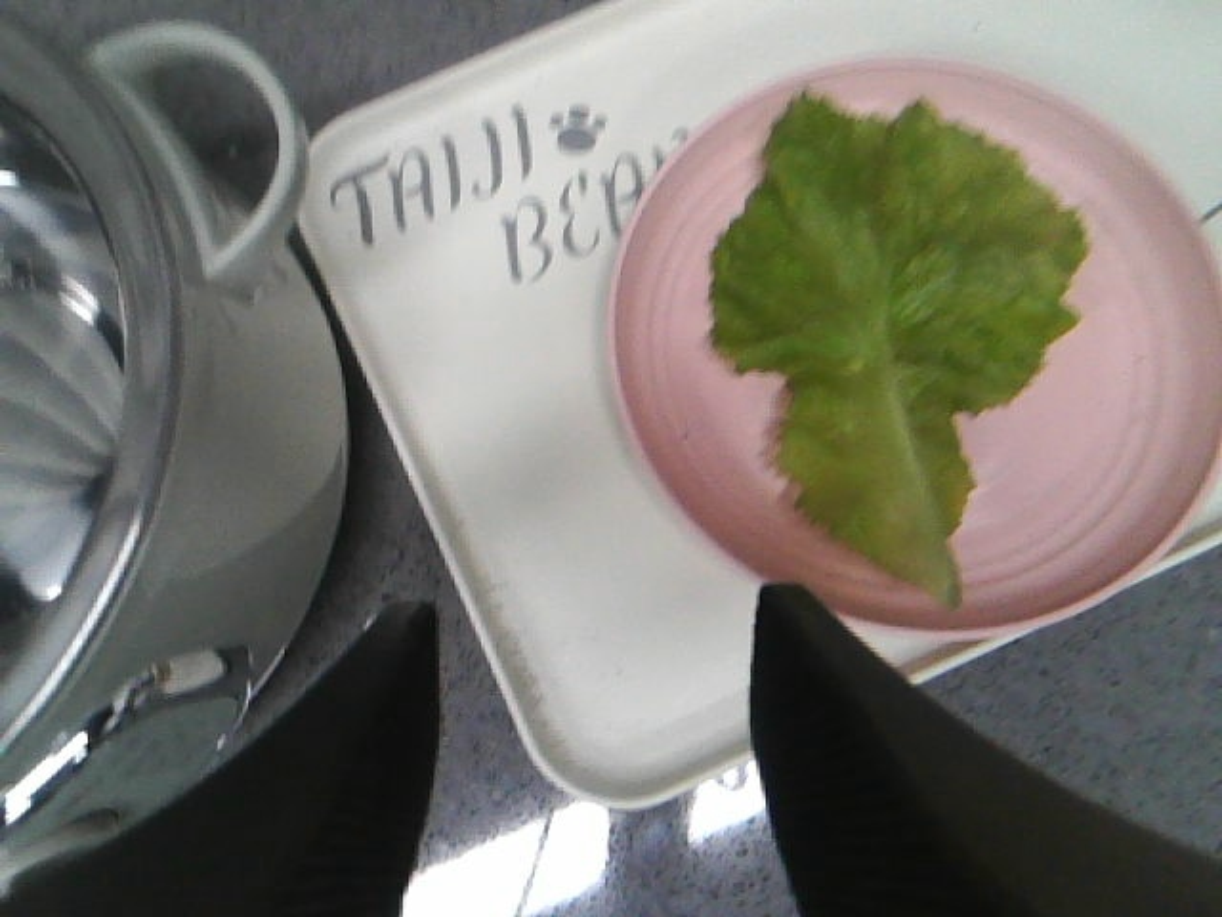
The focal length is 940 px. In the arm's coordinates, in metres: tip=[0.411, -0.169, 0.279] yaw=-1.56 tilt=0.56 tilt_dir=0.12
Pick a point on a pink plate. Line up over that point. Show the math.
Pink plate: at (1093, 469)
Going straight down, the gripper lands at: (614, 609)
Gap right in the picture ≈ 0.159 m
Gap up in the picture ≈ 0.048 m
Picture right, in the arm's axes = (cos(yaw), sin(yaw)) = (cos(-1.56), sin(-1.56)) = (0.011, -1.000)
Picture up, in the arm's axes = (-sin(yaw), cos(yaw)) = (1.000, 0.011)
Move = gap right × picture right + gap up × picture up = 0.159 × (0.011, -1.000) + 0.048 × (1.000, 0.011) = (0.050, -0.158) m
Goal = tip + move = (0.411, -0.169) + (0.050, -0.158) = (0.461, -0.327) m
Length of the move = √(0.050² + (-0.158)²) = 0.166 m
Already lined up (within 0.02 m)? 0.166 ≥ 0.02, so no
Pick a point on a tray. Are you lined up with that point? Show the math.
Tray: at (472, 195)
Going straight down, the gripper lands at: (614, 609)
Gap right in the picture ≈ -0.054 m
Gap up in the picture ≈ 0.150 m
Picture right, in the arm's axes = (cos(yaw), sin(yaw)) = (cos(-1.56), sin(-1.56)) = (0.011, -1.000)
Picture up, in the arm's axes = (-sin(yaw), cos(yaw)) = (1.000, 0.011)
Move = gap right × picture right + gap up × picture up = -0.054 × (0.011, -1.000) + 0.150 × (1.000, 0.011) = (0.149, 0.056) m
Goal = tip + move = (0.411, -0.169) + (0.149, 0.056) = (0.560, -0.113) m
Length of the move = √(0.149² + 0.056²) = 0.159 m
Lined up (within 0.02 m)? 0.159 ≥ 0.02, so no
